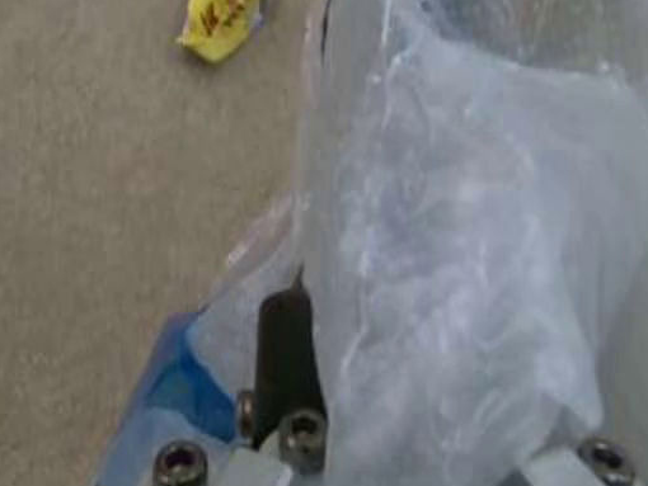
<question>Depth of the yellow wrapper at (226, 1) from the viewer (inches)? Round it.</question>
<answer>19 inches</answer>
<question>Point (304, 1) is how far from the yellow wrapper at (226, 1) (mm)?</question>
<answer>71 millimetres</answer>
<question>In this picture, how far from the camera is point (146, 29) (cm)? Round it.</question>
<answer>47 centimetres</answer>
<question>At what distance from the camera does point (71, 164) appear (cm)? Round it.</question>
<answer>42 centimetres</answer>
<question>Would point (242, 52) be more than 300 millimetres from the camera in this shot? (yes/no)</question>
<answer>yes</answer>
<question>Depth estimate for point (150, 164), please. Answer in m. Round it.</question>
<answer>0.43 metres</answer>
